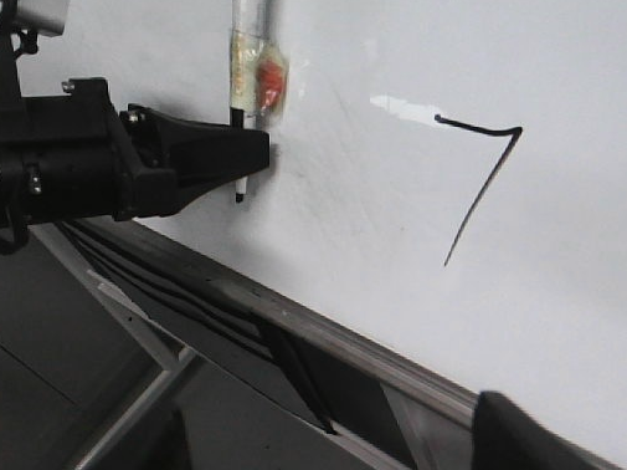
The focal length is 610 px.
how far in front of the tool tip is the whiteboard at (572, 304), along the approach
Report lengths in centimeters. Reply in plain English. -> In the pointing direction, the distance still to close between the jaws and the whiteboard at (572, 304) is 14.6 centimeters.
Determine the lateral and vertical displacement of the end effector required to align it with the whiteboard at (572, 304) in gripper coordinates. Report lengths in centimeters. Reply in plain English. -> The alignment correction needed for the whiteboard at (572, 304) in the gripper frame is 11.0 centimeters to the right and 3.4 centimeters down.
